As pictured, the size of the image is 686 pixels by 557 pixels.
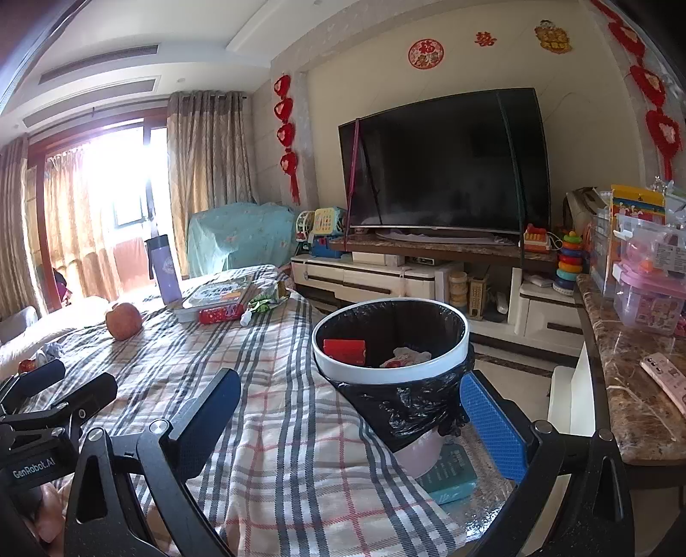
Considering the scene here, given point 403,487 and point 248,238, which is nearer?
point 403,487

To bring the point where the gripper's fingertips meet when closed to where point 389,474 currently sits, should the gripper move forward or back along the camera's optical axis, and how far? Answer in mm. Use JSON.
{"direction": "forward", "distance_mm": 48}

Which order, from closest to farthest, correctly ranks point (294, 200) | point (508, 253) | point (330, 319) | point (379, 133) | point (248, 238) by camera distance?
point (330, 319) → point (508, 253) → point (379, 133) → point (248, 238) → point (294, 200)

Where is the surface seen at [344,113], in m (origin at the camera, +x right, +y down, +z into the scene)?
(-0.028, -1.337, 1.616)

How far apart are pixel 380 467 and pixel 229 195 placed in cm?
289.3

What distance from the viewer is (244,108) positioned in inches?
89.40

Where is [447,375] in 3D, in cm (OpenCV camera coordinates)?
(10.2, 8.3, 24.8)

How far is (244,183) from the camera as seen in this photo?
2.565 meters

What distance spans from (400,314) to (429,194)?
1.053 metres

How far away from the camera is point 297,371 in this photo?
11.53 inches

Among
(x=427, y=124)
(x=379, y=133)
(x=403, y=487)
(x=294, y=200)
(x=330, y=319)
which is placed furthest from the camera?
(x=294, y=200)

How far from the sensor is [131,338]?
0.416 metres

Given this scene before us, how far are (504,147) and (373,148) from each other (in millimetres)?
761

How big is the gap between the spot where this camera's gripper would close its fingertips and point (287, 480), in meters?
0.121

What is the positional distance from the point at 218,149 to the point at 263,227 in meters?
1.257

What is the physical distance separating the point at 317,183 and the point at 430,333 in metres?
1.963

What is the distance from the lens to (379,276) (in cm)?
139.0

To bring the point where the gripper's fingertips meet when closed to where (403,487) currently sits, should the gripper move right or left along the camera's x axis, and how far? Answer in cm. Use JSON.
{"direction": "right", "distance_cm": 4.1}

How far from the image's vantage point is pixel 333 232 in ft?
5.707

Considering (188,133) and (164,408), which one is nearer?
(164,408)

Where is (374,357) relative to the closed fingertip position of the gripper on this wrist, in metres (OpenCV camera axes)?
(0.040, 0.066, 0.286)

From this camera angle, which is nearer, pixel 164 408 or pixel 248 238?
pixel 164 408

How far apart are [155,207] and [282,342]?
8.629 ft

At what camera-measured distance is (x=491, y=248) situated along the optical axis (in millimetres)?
1009

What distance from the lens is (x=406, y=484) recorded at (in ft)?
0.536

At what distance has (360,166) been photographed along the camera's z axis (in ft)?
4.861

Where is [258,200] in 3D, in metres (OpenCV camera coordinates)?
(-1.015, -1.063, 2.724)
